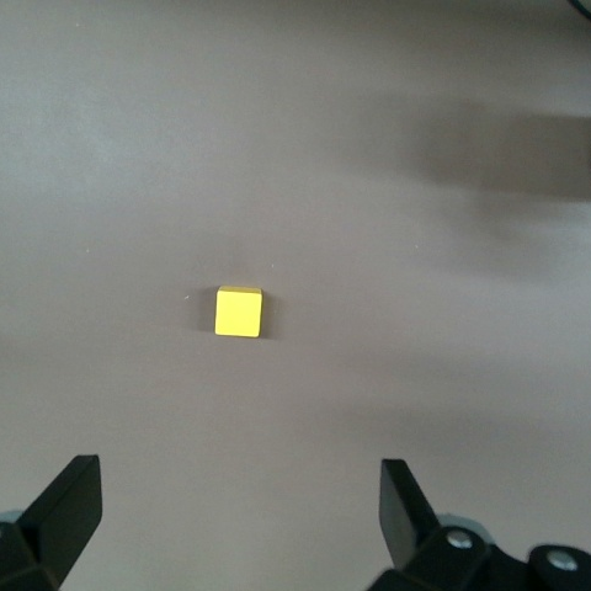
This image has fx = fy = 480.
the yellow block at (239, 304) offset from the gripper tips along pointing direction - 374 millimeters
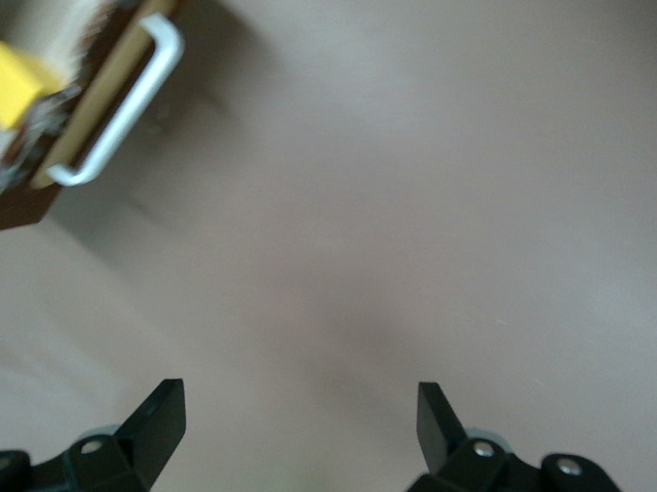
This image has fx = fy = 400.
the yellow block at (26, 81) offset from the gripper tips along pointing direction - 185 millimeters
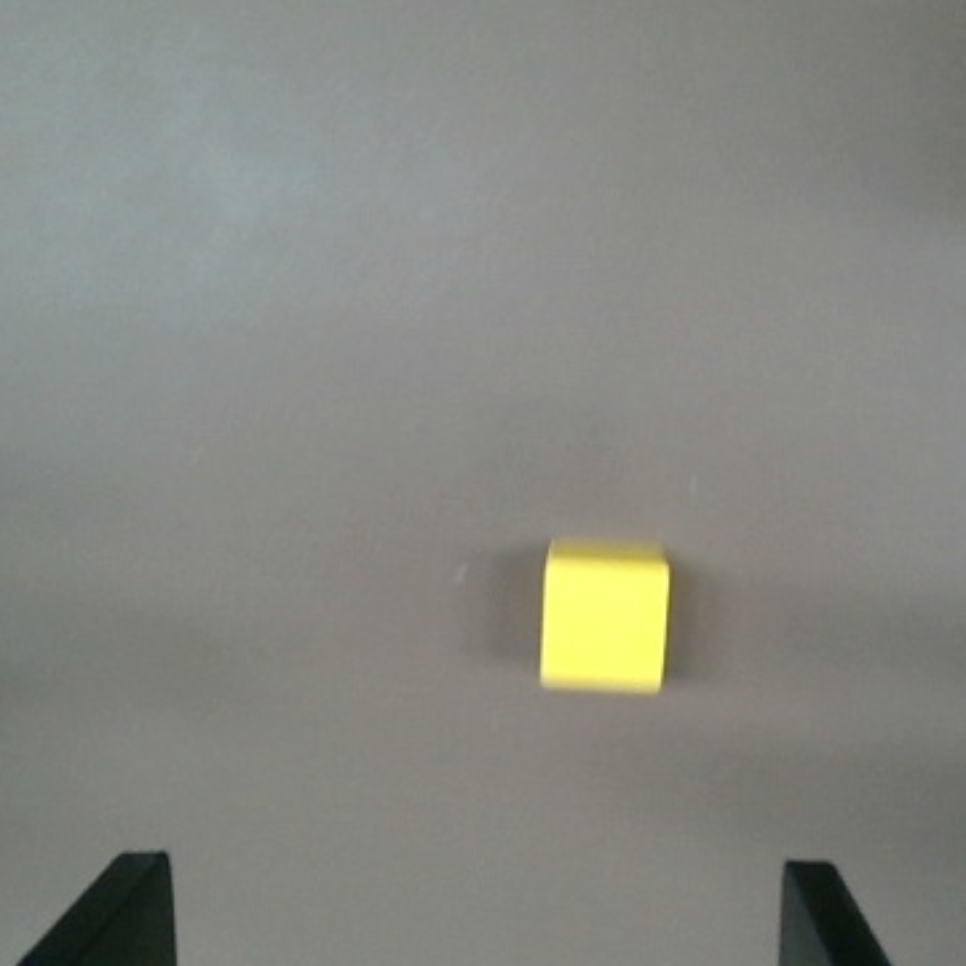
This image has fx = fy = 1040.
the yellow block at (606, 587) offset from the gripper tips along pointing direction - 254 millimeters
